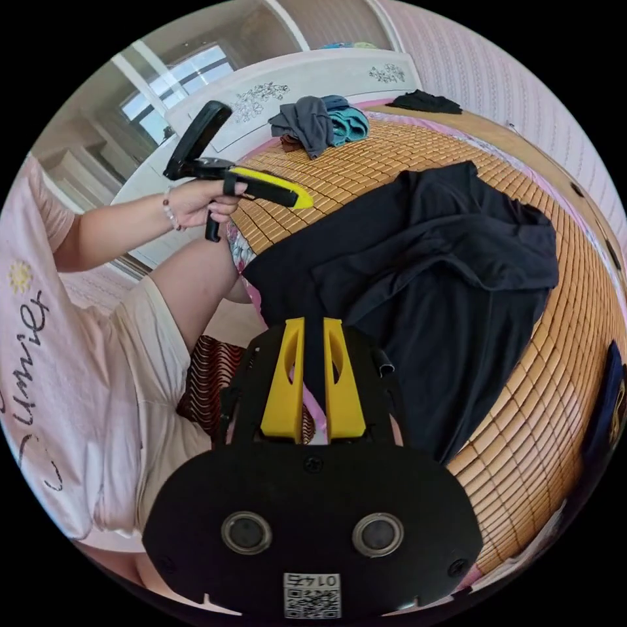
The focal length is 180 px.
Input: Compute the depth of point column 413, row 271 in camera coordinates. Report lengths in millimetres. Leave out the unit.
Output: 200
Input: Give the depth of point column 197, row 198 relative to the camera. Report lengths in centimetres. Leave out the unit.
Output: 18.6
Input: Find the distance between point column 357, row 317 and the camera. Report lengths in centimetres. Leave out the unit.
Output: 20.7
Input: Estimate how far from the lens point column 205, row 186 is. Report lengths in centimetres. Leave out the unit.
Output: 17.8
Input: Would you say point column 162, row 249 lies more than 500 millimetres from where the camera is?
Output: Yes.
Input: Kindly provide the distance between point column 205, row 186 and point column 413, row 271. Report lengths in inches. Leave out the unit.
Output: 11.2
